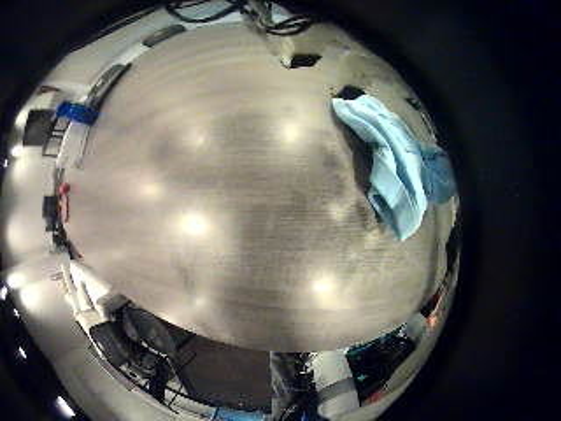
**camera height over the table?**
The camera is at 15.7cm.

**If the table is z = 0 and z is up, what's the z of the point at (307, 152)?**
Its height is 0.0cm.

